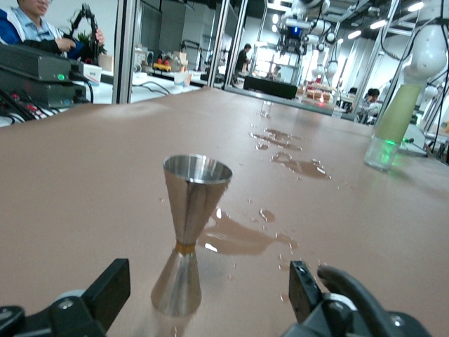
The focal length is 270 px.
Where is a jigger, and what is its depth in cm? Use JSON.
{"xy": [192, 203], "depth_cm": 17.5}
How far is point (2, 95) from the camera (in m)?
0.54
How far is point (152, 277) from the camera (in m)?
0.24
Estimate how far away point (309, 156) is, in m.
0.74
